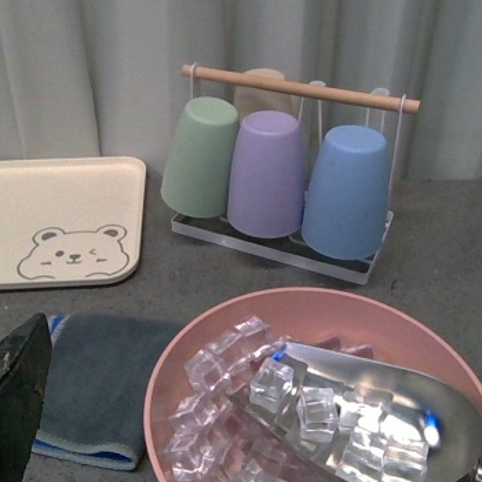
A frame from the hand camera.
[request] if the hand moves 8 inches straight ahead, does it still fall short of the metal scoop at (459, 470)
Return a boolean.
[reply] false
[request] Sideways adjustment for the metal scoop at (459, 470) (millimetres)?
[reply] 114 millimetres to the right
